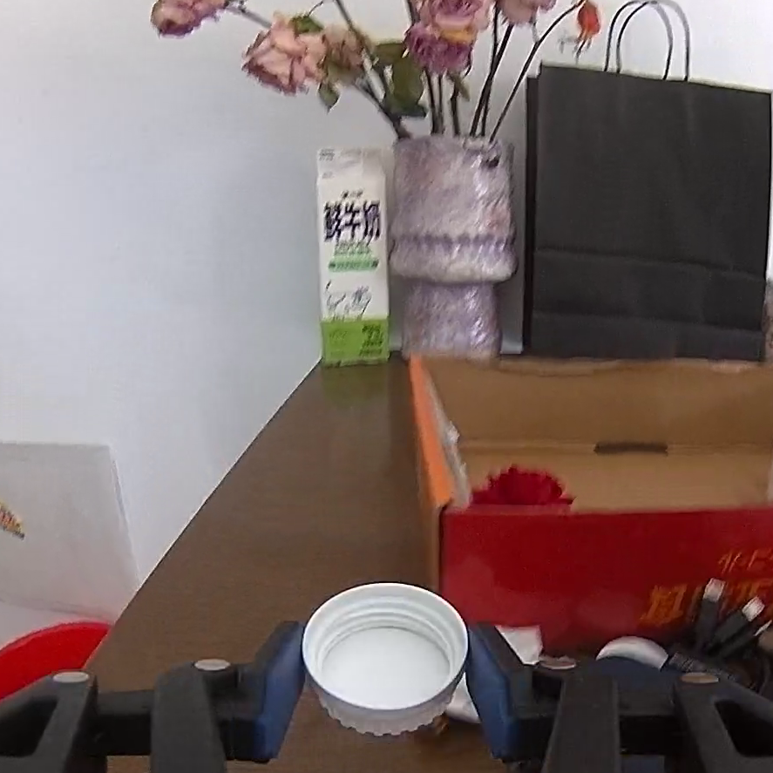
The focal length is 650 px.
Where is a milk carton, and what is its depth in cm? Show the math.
Location: (351, 186)
Opposite edges: (319, 257), (387, 256)
Size in pixels = √((387 - 319)² + (257 - 256)²) = 68 px
Actual size ≈ 7.1 cm
Distance from the camera = focal length × actual size / size in pixels = 650 × 7.1 / 68 = 67.9 cm
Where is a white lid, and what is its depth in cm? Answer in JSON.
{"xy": [385, 647], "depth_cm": 14.2}
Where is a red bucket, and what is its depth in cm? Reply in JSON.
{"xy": [51, 650], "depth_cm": 96.6}
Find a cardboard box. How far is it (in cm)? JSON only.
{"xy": [661, 450], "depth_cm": 46.0}
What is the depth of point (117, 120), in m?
0.710
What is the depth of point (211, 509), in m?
0.397
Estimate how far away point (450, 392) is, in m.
0.449
